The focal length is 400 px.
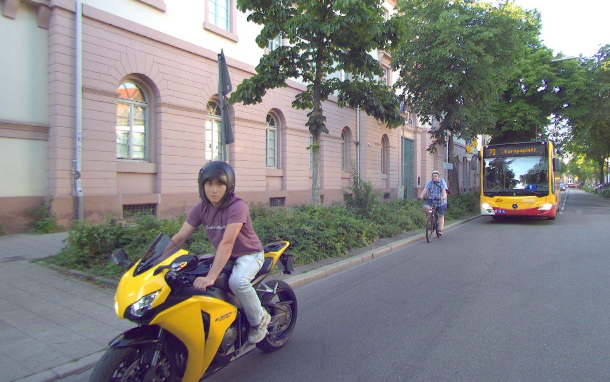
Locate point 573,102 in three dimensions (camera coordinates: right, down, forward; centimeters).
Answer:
(2040, -643, 2863)

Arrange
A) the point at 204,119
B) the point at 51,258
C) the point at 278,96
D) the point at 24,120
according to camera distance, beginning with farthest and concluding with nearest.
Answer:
the point at 278,96
the point at 204,119
the point at 24,120
the point at 51,258

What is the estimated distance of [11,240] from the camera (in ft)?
28.6

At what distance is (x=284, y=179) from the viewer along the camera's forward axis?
17.2 metres

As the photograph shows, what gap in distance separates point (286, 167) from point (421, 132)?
1785 centimetres

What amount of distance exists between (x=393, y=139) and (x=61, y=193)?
64.8 feet

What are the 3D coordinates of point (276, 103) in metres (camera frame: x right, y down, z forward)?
(-1.17, -3.51, 16.51)

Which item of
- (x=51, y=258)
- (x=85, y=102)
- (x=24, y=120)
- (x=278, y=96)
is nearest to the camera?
(x=51, y=258)

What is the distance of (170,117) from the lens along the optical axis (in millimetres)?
12357

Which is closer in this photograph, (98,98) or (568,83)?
(98,98)

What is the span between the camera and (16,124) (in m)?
9.42

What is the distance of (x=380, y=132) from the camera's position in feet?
77.8

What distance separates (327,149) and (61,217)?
40.9 ft

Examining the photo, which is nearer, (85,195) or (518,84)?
(85,195)

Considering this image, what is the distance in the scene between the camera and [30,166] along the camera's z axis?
385 inches

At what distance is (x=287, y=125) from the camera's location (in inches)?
671

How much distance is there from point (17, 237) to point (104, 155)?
106 inches

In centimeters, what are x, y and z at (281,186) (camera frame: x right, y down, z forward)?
(-98, -22, 1726)

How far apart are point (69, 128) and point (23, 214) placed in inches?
85.9

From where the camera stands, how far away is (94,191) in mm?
10573

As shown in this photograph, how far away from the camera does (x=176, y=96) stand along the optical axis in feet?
41.1

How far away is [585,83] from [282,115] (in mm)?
23373

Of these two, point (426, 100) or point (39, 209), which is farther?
point (426, 100)
